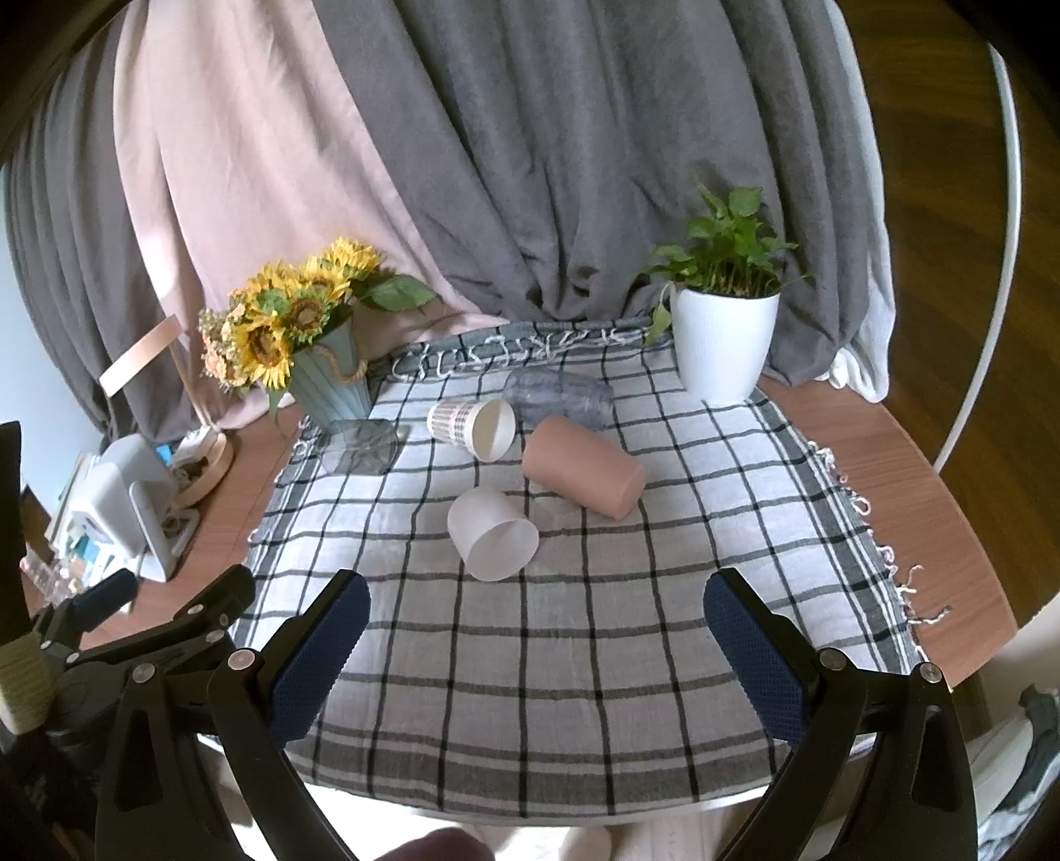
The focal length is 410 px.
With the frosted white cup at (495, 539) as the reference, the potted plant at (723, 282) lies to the right in the picture.
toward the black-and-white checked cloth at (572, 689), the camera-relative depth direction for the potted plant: closer
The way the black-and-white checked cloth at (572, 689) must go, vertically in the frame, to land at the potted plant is up.
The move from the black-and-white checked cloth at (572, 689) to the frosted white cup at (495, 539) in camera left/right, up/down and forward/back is 6.0 cm to the left, 10.6 cm up and 5.8 cm forward.
